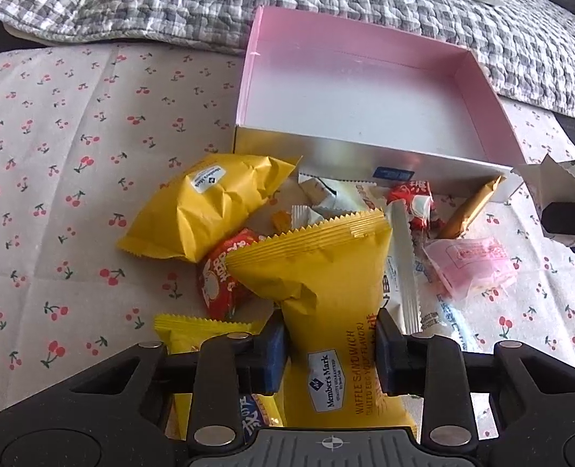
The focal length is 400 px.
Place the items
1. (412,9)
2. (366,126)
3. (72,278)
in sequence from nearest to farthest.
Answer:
(72,278) < (366,126) < (412,9)

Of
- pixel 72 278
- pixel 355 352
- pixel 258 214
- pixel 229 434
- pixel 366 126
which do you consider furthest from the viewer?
pixel 366 126

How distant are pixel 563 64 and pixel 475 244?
43.9cm

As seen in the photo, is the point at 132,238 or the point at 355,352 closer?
the point at 355,352

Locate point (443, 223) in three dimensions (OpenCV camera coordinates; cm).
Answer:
(12.2, -0.7, 29.8)

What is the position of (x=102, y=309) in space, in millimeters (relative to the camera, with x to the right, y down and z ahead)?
(-117, 48, 232)

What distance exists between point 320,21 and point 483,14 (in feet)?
0.832

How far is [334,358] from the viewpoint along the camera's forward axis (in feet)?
0.394

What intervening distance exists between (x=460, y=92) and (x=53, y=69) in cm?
46.4

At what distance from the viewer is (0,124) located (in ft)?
1.002

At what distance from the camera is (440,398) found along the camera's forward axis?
0.070 m

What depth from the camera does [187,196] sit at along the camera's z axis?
0.235 m

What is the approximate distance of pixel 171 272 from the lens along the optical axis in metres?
0.255

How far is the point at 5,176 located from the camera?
27.5 centimetres

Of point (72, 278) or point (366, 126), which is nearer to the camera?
point (72, 278)

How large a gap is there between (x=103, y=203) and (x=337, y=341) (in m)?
0.225

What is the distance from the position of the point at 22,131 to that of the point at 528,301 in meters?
0.460

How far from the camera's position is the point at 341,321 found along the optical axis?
0.398ft

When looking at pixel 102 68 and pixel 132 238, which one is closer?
pixel 132 238

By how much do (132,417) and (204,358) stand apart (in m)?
0.026

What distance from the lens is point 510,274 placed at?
0.831 ft

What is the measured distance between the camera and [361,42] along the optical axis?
0.406 m

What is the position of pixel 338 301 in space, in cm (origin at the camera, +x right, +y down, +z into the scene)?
(1.5, 2.1, 12.2)
